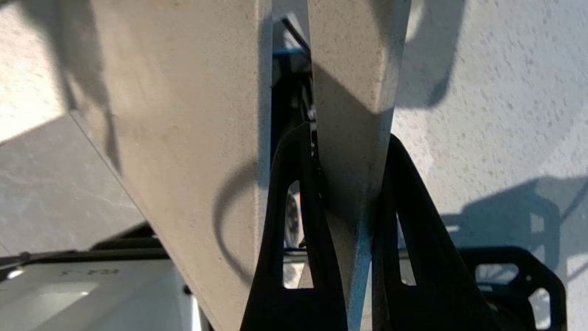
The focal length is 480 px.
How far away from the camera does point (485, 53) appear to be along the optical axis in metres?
0.36

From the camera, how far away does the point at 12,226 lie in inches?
57.58

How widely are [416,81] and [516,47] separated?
7.7 centimetres

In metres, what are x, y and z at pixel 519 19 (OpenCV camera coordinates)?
(0.164, -0.106, 0.345)

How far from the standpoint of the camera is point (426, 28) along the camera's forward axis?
0.36 m

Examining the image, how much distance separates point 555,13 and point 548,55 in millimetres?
31

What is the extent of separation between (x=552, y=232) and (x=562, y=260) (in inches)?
1.49

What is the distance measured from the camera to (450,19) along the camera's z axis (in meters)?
0.35

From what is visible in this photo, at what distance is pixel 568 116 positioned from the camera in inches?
14.95

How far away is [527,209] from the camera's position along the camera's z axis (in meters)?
0.43

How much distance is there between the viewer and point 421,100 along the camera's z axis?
387 mm

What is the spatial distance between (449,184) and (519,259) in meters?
0.08

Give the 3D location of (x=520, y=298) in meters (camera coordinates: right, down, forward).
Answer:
(0.185, 0.109, 0.391)

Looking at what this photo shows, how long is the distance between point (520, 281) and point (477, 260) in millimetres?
37

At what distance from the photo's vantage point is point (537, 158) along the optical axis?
403mm

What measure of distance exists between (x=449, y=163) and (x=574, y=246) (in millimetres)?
154

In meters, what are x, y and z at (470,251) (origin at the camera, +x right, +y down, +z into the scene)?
(0.153, 0.075, 0.419)

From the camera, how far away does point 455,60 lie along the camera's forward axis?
0.37m
